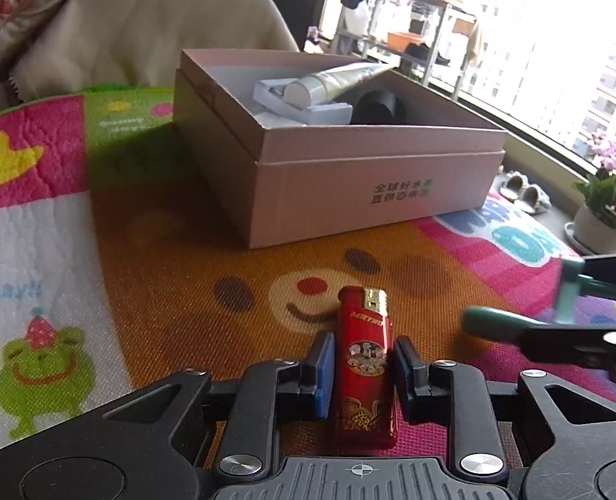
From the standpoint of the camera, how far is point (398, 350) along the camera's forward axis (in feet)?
0.41

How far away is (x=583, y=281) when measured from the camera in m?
0.18

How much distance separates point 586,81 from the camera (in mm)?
1696

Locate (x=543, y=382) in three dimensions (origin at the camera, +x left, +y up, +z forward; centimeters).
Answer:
(-5.3, -3.1, 7.9)

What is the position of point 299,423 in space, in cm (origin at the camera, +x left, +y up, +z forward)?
(0.4, -6.0, 13.4)

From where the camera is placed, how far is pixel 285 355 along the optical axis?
6.57 inches

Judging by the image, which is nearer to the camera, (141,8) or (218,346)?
(218,346)

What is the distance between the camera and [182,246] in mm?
211

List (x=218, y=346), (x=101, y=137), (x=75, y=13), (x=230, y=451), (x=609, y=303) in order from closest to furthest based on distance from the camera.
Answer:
(x=230, y=451) < (x=218, y=346) < (x=609, y=303) < (x=101, y=137) < (x=75, y=13)

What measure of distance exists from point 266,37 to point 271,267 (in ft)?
1.22

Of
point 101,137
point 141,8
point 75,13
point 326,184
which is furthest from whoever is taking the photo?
point 141,8

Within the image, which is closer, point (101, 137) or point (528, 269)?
point (528, 269)

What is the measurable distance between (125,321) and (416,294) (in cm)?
14.5

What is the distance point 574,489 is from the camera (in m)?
0.05

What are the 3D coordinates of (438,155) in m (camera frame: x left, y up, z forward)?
(-0.079, 0.058, 0.239)

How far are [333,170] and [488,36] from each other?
2.42m

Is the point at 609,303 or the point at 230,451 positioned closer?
the point at 230,451

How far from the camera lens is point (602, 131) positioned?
167.9 cm

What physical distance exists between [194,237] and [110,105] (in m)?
0.24

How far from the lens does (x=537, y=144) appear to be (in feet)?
6.08

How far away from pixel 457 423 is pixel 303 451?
0.07 meters

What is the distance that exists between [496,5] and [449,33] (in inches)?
16.49

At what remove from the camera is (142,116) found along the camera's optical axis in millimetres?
346
